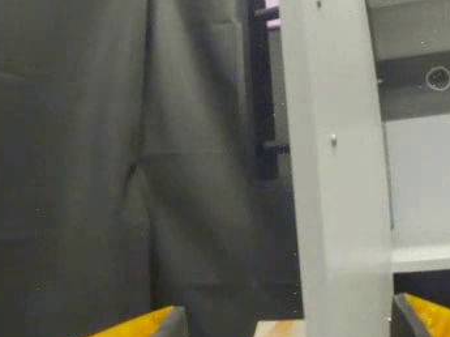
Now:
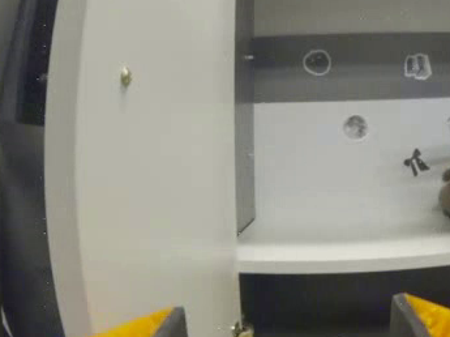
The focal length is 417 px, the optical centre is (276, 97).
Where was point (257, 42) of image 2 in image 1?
[383, 65]
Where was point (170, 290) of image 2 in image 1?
[359, 286]
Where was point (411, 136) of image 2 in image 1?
out of view
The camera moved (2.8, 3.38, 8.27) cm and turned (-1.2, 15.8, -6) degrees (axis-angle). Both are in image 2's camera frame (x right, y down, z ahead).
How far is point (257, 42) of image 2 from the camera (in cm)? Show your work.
Same point in image 1: (383, 65)
Lens distortion: too large to triangulate
Depth by eye ≈ 72.0 cm
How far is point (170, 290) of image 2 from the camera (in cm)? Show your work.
Same point in image 1: (359, 286)
Lens distortion: too large to triangulate
Depth by eye ≈ 21.8 cm
